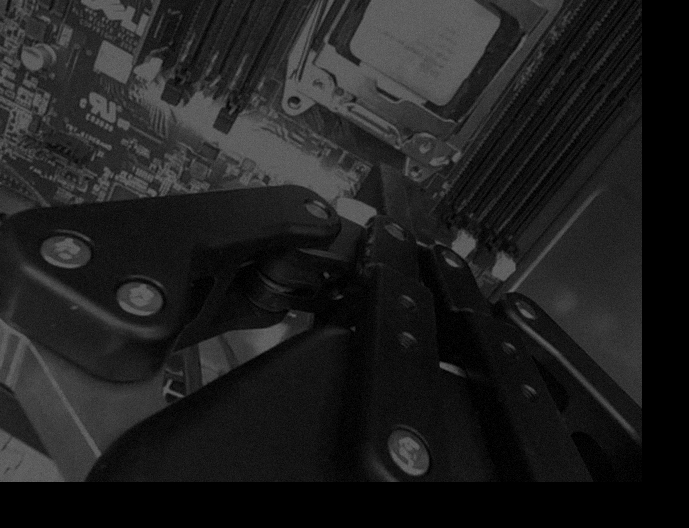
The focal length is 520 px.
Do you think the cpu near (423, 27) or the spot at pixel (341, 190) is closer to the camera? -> cpu near (423, 27)
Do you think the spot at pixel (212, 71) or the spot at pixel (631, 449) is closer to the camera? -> spot at pixel (631, 449)
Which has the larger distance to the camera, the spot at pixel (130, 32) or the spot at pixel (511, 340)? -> spot at pixel (130, 32)
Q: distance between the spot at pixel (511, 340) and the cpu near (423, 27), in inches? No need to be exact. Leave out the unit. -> 5
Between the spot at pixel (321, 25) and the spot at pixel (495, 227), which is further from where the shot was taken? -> spot at pixel (495, 227)
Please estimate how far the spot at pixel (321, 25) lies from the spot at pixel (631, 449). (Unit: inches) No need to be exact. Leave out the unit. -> 6
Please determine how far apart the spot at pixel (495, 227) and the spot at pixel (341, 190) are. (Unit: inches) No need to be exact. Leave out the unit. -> 3
